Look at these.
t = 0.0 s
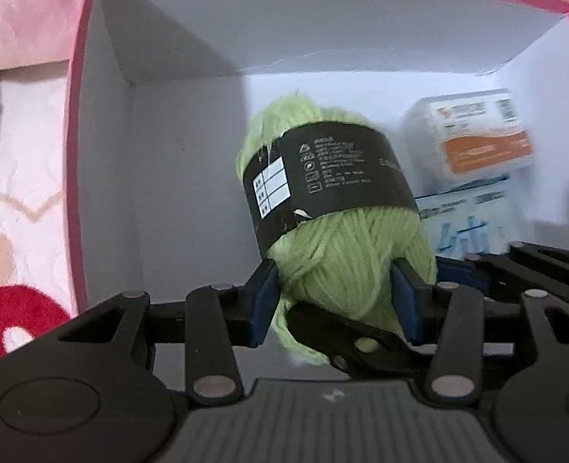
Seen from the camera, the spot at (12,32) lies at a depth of 0.151 m.
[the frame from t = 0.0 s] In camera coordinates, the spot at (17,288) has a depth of 0.189 m.
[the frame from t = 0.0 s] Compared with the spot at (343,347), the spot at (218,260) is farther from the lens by 0.083 m.
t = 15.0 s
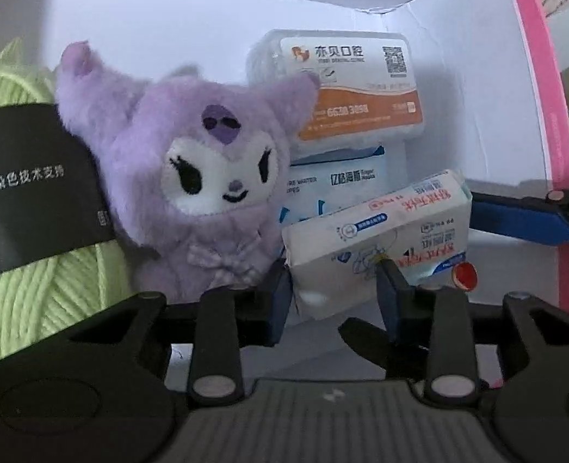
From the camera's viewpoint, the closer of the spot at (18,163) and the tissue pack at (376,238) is the spot at (18,163).
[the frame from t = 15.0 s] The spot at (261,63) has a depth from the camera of 0.158 m.
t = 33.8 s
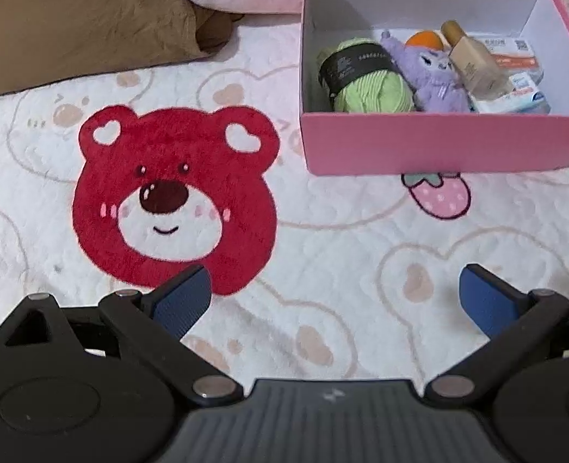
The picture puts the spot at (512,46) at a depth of 0.364 m.
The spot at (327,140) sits 0.316 m from the camera.
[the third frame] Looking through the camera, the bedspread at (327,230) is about 0.356 m away.
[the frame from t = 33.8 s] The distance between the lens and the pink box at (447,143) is 0.312 m.
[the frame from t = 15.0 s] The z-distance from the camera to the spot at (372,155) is 0.189 m.
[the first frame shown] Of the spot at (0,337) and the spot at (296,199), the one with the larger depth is the spot at (0,337).
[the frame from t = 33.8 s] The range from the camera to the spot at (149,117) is 0.412 m.
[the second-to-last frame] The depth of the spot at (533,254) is 0.155 m.
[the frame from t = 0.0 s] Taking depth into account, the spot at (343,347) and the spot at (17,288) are 0.176 m apart.
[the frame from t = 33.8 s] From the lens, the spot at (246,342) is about 0.318 m away.
